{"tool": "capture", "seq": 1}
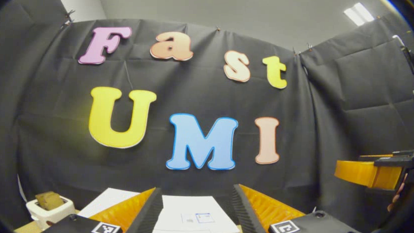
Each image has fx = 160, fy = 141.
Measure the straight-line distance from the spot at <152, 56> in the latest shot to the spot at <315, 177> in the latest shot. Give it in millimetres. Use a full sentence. Taking depth into account, the spot at <152, 56> in the latest shot and the spot at <315, 177> in the latest shot are 1289 millimetres apart.
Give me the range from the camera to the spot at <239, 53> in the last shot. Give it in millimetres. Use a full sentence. From the lens, the spot at <239, 53> in the last shot is about 1005 millimetres away.
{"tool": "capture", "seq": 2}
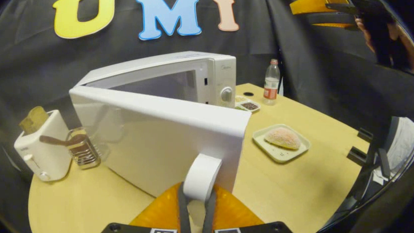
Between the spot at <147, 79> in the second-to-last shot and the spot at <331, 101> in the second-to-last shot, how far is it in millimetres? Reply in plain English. Straight-line distance, the spot at <331, 101> in the second-to-last shot to the spot at <147, 79> in the second-to-last shot: 1135 millimetres.
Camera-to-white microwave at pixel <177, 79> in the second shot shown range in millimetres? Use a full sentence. Looking through the camera, the white microwave at pixel <177, 79> in the second shot shown is about 516 millimetres away.
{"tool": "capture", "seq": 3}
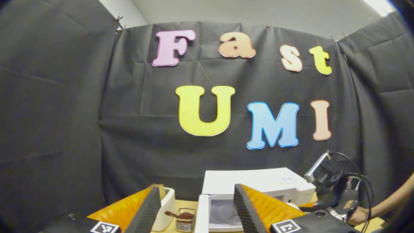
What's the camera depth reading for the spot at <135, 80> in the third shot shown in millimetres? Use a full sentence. Looking through the camera, the spot at <135, 80> in the third shot shown is about 909 millimetres away.
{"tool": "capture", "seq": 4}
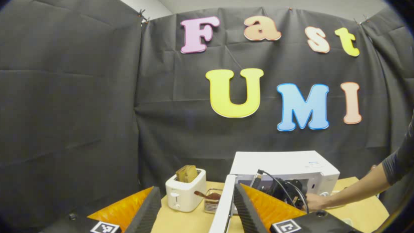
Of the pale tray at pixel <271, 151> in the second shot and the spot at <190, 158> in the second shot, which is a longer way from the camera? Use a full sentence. Of the pale tray at pixel <271, 151> in the second shot and the spot at <190, 158> in the second shot, the more remote from the camera is the pale tray at pixel <271, 151> in the second shot.
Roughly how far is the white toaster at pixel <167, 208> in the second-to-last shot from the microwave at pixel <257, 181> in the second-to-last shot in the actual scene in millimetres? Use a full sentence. The straight-line distance between the white toaster at pixel <167, 208> in the second-to-last shot and the microwave at pixel <257, 181> in the second-to-last shot is 388 millimetres.
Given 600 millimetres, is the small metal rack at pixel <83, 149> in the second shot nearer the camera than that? yes
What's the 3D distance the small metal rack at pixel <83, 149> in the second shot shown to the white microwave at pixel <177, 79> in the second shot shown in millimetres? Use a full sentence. The real-world distance between the small metal rack at pixel <83, 149> in the second shot shown and the white microwave at pixel <177, 79> in the second shot shown is approximately 398 millimetres.
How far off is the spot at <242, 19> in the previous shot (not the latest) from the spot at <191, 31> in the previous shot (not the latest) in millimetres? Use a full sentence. The vector from the spot at <191, 31> in the previous shot (not the latest) to the spot at <242, 19> in the previous shot (not the latest) has a length of 1496 millimetres.
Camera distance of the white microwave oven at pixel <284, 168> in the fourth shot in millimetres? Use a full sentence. From the lens, the white microwave oven at pixel <284, 168> in the fourth shot is about 529 millimetres away.
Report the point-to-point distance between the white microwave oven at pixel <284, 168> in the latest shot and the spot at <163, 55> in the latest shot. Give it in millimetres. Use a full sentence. The actual distance between the white microwave oven at pixel <284, 168> in the latest shot and the spot at <163, 55> in the latest shot is close to 1035 millimetres.
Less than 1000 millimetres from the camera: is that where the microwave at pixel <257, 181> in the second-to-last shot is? yes
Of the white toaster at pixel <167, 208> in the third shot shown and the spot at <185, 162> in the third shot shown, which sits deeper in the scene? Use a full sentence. Measured from the camera, the farther of the white toaster at pixel <167, 208> in the third shot shown and the spot at <185, 162> in the third shot shown is the spot at <185, 162> in the third shot shown.
